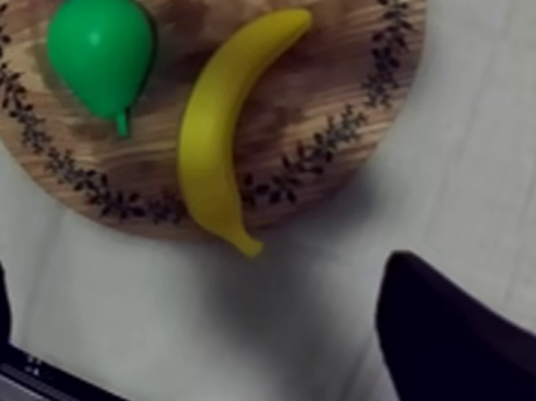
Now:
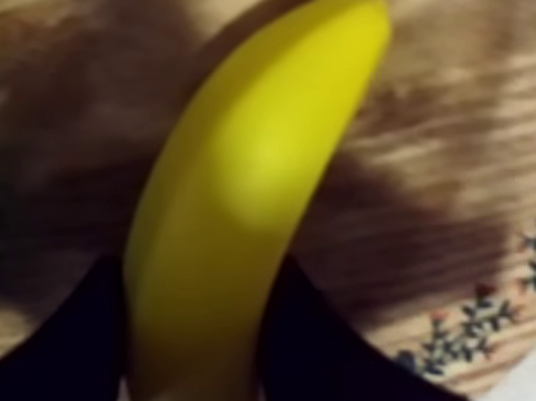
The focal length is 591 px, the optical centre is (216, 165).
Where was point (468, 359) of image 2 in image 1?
[348, 141]
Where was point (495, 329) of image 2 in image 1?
[358, 126]
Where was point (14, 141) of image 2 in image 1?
[174, 40]
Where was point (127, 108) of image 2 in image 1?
[215, 30]
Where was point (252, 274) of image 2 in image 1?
[249, 58]
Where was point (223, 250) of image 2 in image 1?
[241, 49]
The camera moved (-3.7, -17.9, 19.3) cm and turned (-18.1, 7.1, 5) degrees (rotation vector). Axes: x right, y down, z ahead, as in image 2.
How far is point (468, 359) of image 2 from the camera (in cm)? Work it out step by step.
Same point in image 1: (348, 141)
Lens distortion: too large to triangulate
Estimated depth ≈ 13.9 cm
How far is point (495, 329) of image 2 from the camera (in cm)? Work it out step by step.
Same point in image 1: (358, 126)
Lens distortion: too large to triangulate
Estimated depth ≈ 13.6 cm
